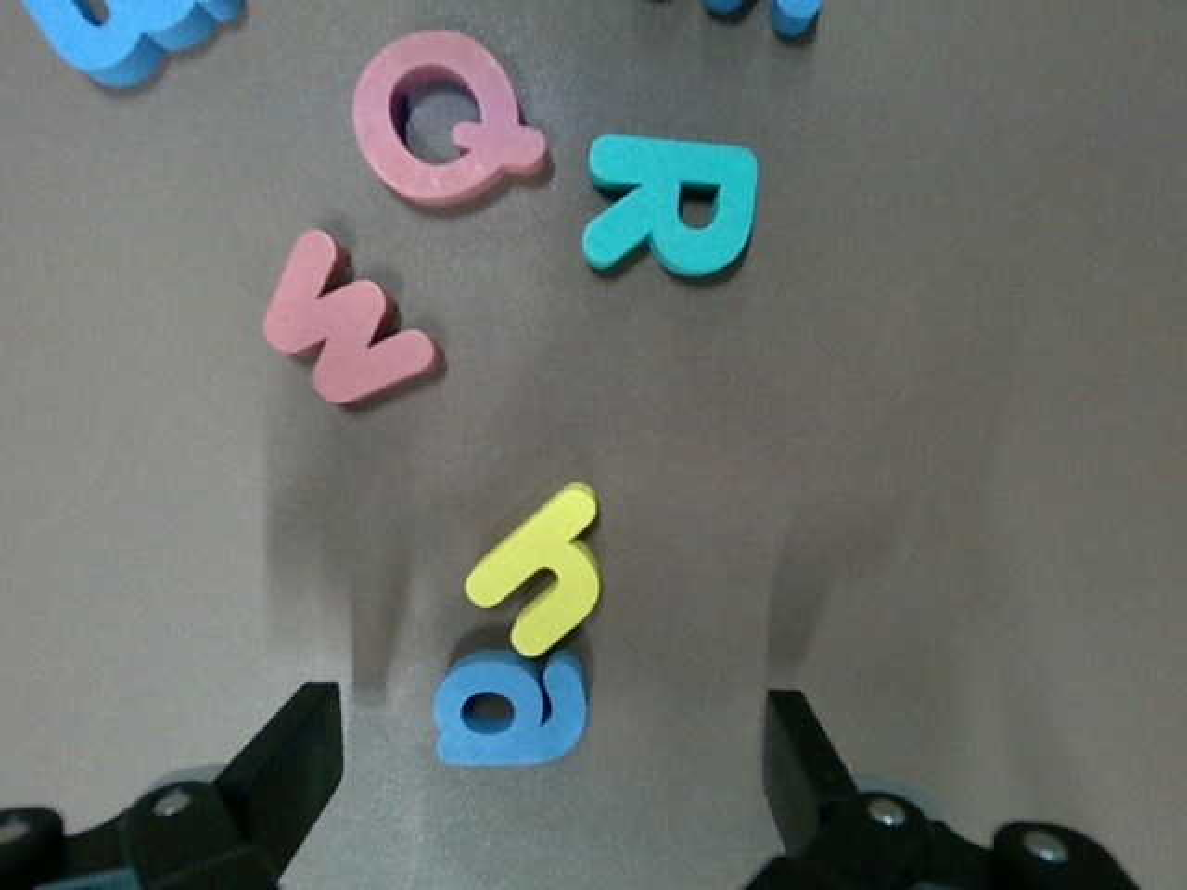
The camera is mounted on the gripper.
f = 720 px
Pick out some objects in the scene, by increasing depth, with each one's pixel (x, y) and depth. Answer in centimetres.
1. pink foam letter: [499, 145], 14.2 cm
2. blue foam letter: [655, 171], 14.3 cm
3. pink foam letter: [314, 305], 14.5 cm
4. yellow foam letter: [548, 540], 15.1 cm
5. blue foam letter: [546, 724], 15.6 cm

